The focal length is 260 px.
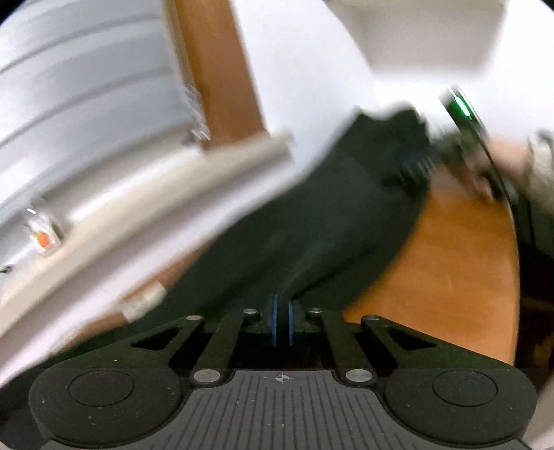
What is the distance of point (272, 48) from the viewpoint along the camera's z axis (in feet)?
1.380

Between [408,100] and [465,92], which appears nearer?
[465,92]

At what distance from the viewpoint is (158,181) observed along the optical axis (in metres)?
0.357

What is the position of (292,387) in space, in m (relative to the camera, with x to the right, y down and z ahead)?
(0.002, 0.038, 0.058)

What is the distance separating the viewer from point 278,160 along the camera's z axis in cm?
49.1

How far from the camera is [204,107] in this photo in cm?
37.9

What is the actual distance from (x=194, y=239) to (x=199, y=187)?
91mm

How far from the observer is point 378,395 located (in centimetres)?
5.2

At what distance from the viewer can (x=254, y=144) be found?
15.70 inches

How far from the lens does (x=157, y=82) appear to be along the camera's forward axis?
1.100 ft

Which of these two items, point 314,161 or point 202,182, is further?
point 314,161

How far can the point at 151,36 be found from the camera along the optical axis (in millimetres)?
295

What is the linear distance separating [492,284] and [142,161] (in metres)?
0.518

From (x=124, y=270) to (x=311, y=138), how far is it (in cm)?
45.7

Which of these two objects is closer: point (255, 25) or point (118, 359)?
point (118, 359)

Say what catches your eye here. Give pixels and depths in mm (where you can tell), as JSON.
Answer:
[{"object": "white windowsill", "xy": [139, 194]}, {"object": "white cable plug", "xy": [142, 301]}, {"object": "small jar", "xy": [43, 228]}, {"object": "black garment", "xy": [312, 221]}, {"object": "wooden table", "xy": [450, 276], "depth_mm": 226}]

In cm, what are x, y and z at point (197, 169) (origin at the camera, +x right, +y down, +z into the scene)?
(-12.1, -9.4, 34.3)

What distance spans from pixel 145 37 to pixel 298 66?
329mm
